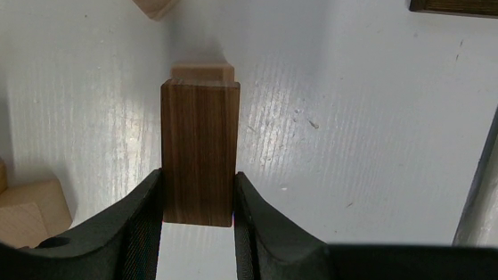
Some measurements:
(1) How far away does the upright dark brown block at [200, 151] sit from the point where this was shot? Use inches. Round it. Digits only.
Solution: 5
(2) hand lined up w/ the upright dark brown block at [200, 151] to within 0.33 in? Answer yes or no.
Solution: No
